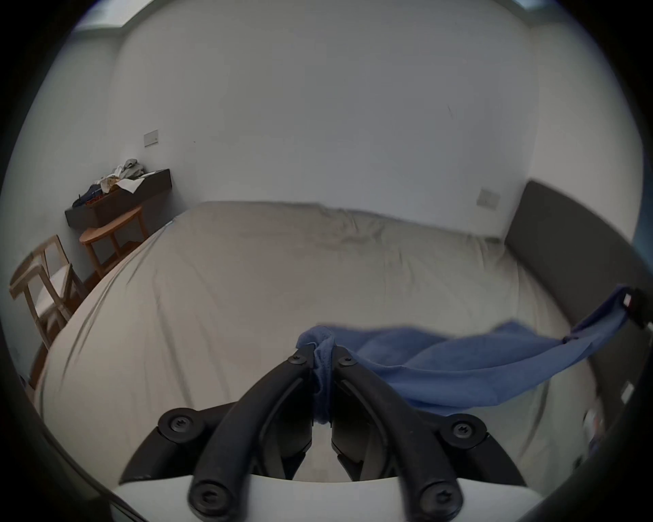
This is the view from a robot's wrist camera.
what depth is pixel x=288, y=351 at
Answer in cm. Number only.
35.0
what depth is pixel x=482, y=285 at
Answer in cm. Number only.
56.5
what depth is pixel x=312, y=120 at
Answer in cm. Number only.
76.4
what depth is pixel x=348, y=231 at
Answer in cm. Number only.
79.3
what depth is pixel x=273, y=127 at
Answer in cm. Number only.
79.1
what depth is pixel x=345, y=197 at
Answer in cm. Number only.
97.3
